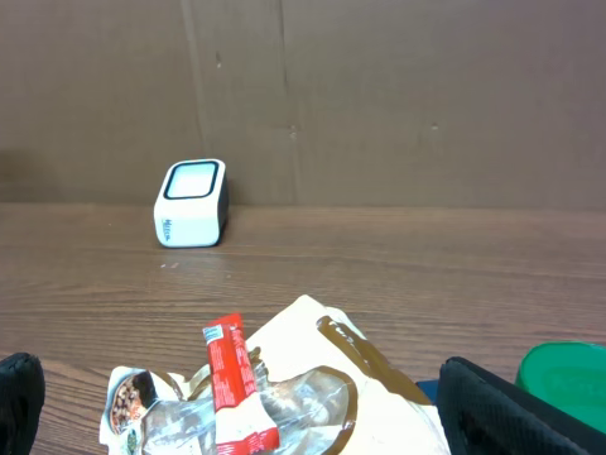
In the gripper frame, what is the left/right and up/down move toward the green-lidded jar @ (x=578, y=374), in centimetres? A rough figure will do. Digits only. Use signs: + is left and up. [-17, -8]
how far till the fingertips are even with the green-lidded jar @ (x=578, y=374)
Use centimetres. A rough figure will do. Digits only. 8
